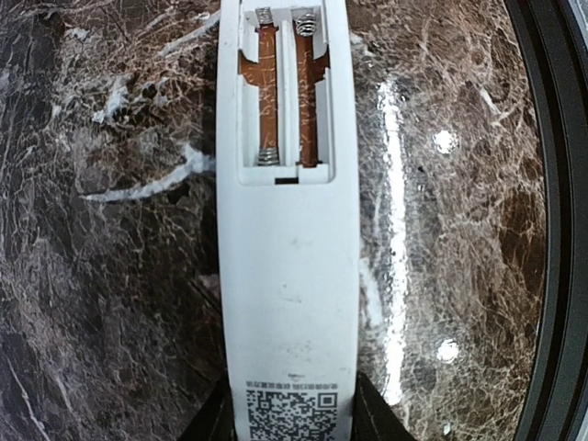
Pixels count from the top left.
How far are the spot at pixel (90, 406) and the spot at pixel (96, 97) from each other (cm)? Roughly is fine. 13
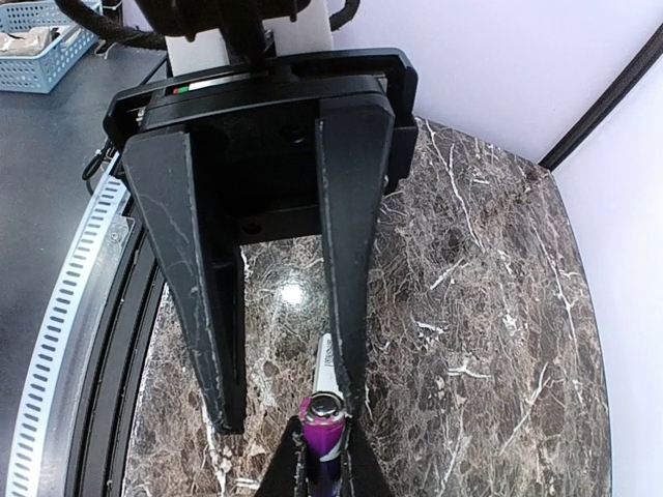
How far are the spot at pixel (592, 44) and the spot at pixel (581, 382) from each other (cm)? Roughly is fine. 63
